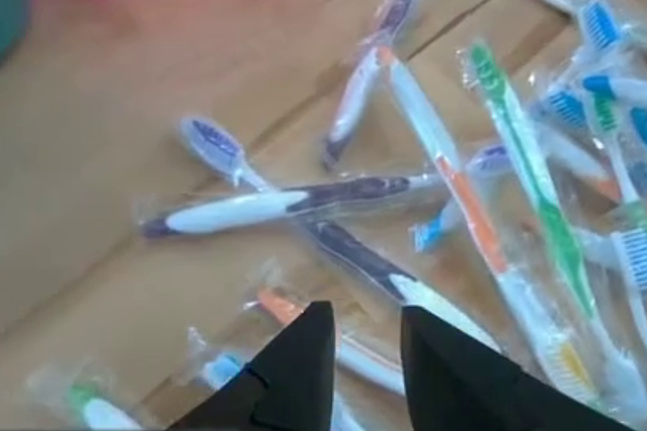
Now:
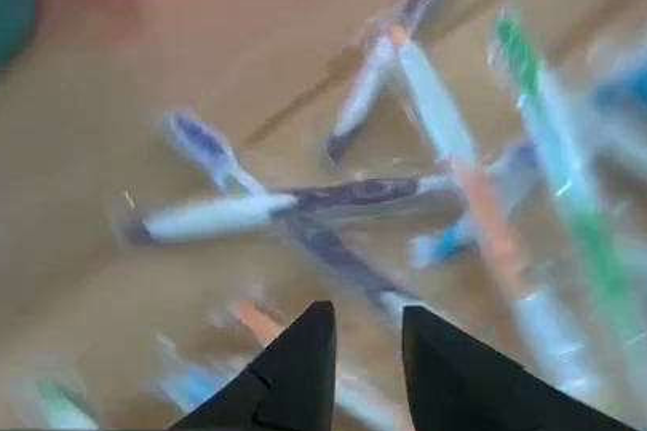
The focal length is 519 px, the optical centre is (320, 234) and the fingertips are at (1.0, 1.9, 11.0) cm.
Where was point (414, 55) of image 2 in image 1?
[401, 71]
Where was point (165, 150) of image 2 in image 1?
[177, 152]
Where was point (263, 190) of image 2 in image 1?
[273, 188]
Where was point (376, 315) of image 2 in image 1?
[382, 295]
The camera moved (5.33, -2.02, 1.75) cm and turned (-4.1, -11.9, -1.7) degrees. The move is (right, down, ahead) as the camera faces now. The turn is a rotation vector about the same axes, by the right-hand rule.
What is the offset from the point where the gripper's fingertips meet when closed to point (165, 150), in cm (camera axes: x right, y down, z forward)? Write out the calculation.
Same point in image 1: (177, 152)
Lens distortion: small
Corrected for the turn = (177, 152) rotated by (4.1, 11.9, 1.7) degrees = (290, 114)
Parallax in x = 290 − 165 = 125 px
Pixels from centre = 290 − 320 = -30 px
Depth = (focal length × move right − pixels from centre × move ahead) ÷ parallax = (519 × 5.33 − (-30) × 1.75) ÷ 125 = (2766.27 − (-52.5)) ÷ 125 = 2818.77 ÷ 125 = 22.6 cm
Right of the camera = (x − centre x) × depth ÷ focal length = (165 − 320) × 22.6 ÷ 519 = -6.7 cm
Down from the camera = (y − centre y) × depth ÷ focal length = (150 − 234) × 22.6 ÷ 519 = -3.7 cm
From the fingertips = (right, down, depth) − fingertips = (-6.7, -3.7, 22.6) − (1.0, 1.9, 11.0) = (-7.7, -5.6, 11.6) cm
Between the fingers? no
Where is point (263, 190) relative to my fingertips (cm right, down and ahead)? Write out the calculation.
Same point in image 1: (273, 188)
Lens distortion: small
Corrected for the turn = (273, 188) rotated by (4.1, 11.9, 1.7) degrees = (383, 150)
Parallax in x = 383 − 263 = 120 px
Pixels from centre = 383 − 320 = 63 px
Depth = (focal length × move right − pixels from centre × move ahead) ÷ parallax = (519 × 5.33 − 63 × 1.75) ÷ 120 = (2766.27 − 110.25) ÷ 120 = 2656.02 ÷ 120 = 22.1 cm
Right of the camera = (x − centre x) × depth ÷ focal length = (263 − 320) × 22.1 ÷ 519 = -2.4 cm
Down from the camera = (y − centre y) × depth ÷ focal length = (190 − 234) × 22.1 ÷ 519 = -1.9 cm
From the fingertips = (right, down, depth) − fingertips = (-2.4, -1.9, 22.1) − (1.0, 1.9, 11.0) = (-3.4, -3.8, 11.1) cm
Between the fingers? no
